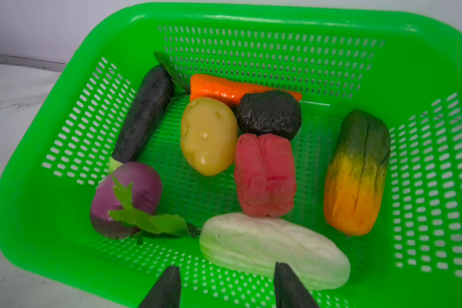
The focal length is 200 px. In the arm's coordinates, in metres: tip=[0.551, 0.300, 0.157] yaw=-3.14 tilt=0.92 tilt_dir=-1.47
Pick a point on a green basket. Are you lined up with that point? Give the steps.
Green basket: pixel (432, 289)
Going straight down, the gripper lands at: (237, 268)
Gap right in the picture ≈ 0.143 m
Gap up in the picture ≈ -0.013 m
Picture right, in the arm's axes = (cos(yaw), sin(yaw)) = (cos(-3.14), sin(-3.14)) = (-1.000, -0.002)
Picture up, in the arm's axes = (-sin(yaw), cos(yaw)) = (0.002, -1.000)
Move = gap right · picture right + gap up · picture up = 0.143 · (-1.000, -0.002) + (-0.013) · (0.002, -1.000) = (-0.143, 0.013) m
New position = tip + move = (0.551, 0.300) + (-0.143, 0.013) = (0.408, 0.313) m
Length of the move = √((-0.143)² + 0.013²) = 0.144 m
Lined up (within 0.02 m)? 0.144 ≥ 0.02, so no
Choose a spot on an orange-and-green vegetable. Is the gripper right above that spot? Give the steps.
Orange-and-green vegetable: pixel (359, 165)
Going straight down, the gripper lands at: (237, 268)
Gap right in the picture ≈ 0.116 m
Gap up in the picture ≈ 0.079 m
Picture right, in the arm's axes = (cos(yaw), sin(yaw)) = (cos(-3.14), sin(-3.14)) = (-1.000, -0.002)
Picture up, in the arm's axes = (-sin(yaw), cos(yaw)) = (0.002, -1.000)
Move = gap right · picture right + gap up · picture up = 0.116 · (-1.000, -0.002) + 0.079 · (0.002, -1.000) = (-0.116, -0.079) m
New position = tip + move = (0.551, 0.300) + (-0.116, -0.079) = (0.435, 0.221) m
Length of the move = √((-0.116)² + (-0.079)²) = 0.140 m
Lined up (within 0.02 m)? 0.140 ≥ 0.02, so no
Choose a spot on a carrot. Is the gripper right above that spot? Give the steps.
Carrot: pixel (221, 89)
Going straight down, the gripper lands at: (237, 268)
Gap right in the picture ≈ -0.012 m
Gap up in the picture ≈ 0.183 m
Picture right, in the arm's axes = (cos(yaw), sin(yaw)) = (cos(-3.14), sin(-3.14)) = (-1.000, -0.002)
Picture up, in the arm's axes = (-sin(yaw), cos(yaw)) = (0.002, -1.000)
Move = gap right · picture right + gap up · picture up = -0.012 · (-1.000, -0.002) + 0.183 · (0.002, -1.000) = (0.012, -0.183) m
New position = tip + move = (0.551, 0.300) + (0.012, -0.183) = (0.563, 0.117) m
Length of the move = √(0.012² + (-0.183)²) = 0.183 m
Lined up (within 0.02 m)? 0.183 ≥ 0.02, so no
